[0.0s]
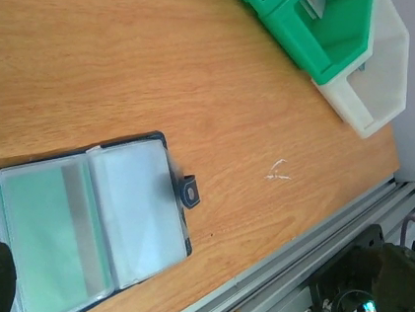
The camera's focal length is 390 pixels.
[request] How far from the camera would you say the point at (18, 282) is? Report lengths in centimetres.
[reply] 21.5 centimetres
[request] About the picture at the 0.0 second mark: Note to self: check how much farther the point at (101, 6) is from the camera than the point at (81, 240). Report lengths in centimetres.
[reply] 4.0 centimetres
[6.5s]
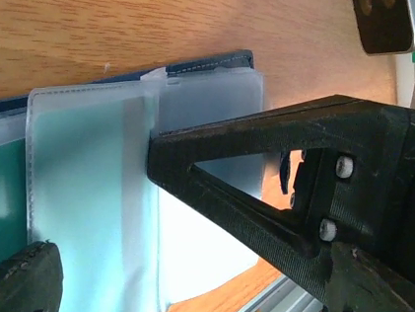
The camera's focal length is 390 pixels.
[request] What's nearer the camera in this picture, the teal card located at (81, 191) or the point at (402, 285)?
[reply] the point at (402, 285)
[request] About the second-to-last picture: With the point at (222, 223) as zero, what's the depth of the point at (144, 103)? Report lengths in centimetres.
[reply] -5.1 centimetres
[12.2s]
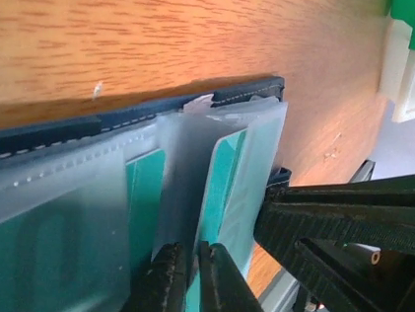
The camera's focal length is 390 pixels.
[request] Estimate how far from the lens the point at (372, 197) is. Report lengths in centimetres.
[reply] 14.8 centimetres
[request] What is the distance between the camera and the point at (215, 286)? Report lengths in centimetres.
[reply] 7.3 centimetres
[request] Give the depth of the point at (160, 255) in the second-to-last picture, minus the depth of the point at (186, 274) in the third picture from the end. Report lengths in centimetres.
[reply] -17.1 centimetres
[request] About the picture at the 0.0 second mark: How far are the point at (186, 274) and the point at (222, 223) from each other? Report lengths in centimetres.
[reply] 5.8 centimetres
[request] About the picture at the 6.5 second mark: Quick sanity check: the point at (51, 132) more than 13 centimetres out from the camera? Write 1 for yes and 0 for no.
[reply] 0
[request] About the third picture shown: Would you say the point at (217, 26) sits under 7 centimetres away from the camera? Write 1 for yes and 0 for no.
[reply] 0
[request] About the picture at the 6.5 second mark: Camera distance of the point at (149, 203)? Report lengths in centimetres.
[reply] 13.9 centimetres
